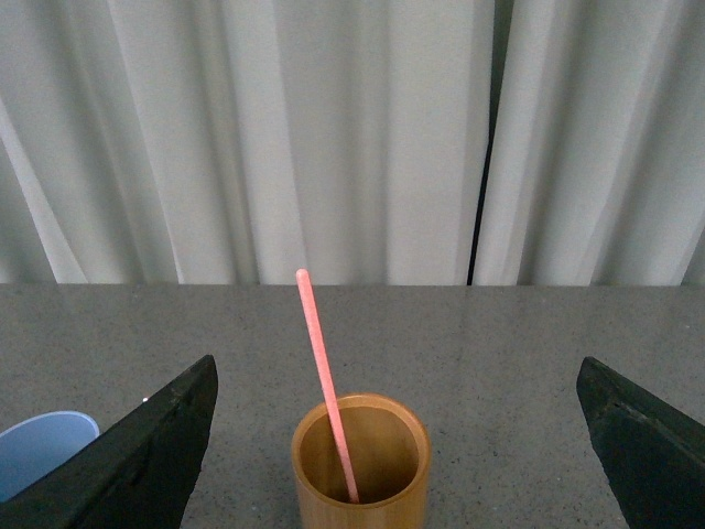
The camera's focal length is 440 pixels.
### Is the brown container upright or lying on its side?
Upright, with its open top facing up.

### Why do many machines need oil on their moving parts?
Oil reduces friction and wear between parts that rub against each other.

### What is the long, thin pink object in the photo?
It is a straight pink stick that looks like a straw or a chopstick.

### depth from camera for the blue cup at [39, 446]
(in inches)
11.9 inches.

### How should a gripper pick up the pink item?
Pinch its upper end and lift upward.

